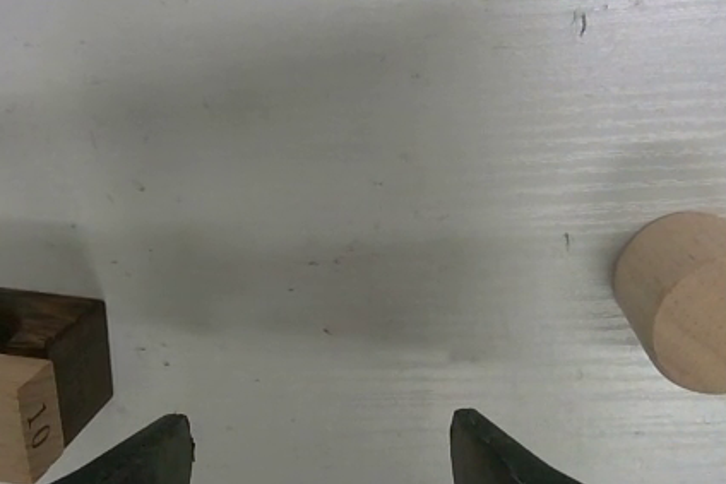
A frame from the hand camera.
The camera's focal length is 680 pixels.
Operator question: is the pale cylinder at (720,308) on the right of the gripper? yes
